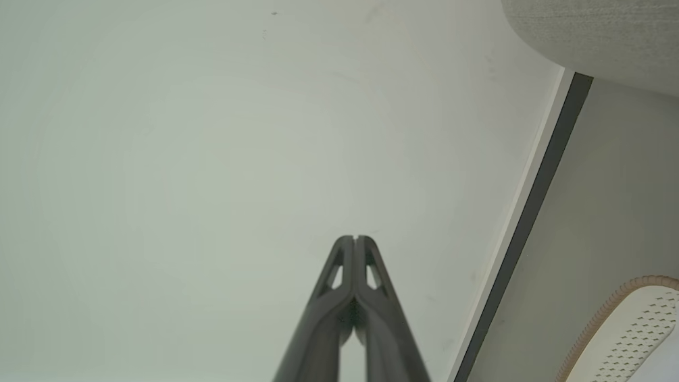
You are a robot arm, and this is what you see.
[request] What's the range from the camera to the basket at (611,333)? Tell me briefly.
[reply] Seen from the camera, the basket at (611,333) lies at a depth of 381 mm.
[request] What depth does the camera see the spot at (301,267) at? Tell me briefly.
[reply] The camera sees the spot at (301,267) at a depth of 790 mm.
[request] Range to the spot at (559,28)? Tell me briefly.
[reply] The depth of the spot at (559,28) is 270 mm.
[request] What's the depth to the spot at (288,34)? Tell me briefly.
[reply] The spot at (288,34) lies at roughly 579 mm from the camera.
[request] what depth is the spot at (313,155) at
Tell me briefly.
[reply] The spot at (313,155) is at a depth of 670 mm.
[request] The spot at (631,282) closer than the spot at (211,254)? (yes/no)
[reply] Yes.
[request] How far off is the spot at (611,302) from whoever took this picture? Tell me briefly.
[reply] The depth of the spot at (611,302) is 362 mm.
